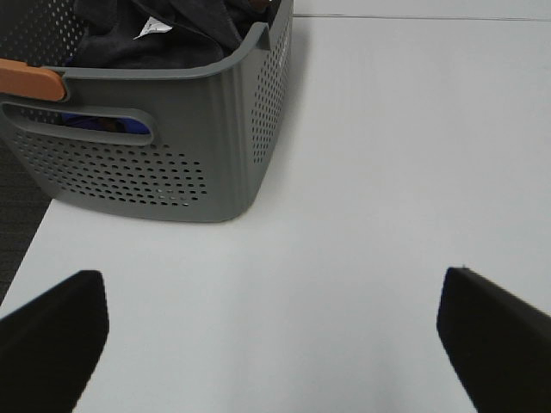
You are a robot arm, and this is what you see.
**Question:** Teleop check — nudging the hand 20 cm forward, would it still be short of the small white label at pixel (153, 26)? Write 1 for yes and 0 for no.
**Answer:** 1

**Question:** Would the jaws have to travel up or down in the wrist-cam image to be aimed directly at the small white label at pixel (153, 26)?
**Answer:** Up

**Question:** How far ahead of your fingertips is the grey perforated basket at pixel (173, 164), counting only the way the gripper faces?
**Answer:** 23.7 cm

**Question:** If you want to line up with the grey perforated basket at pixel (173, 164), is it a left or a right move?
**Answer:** Left

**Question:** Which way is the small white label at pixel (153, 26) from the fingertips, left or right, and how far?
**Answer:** 12.2 cm to the left

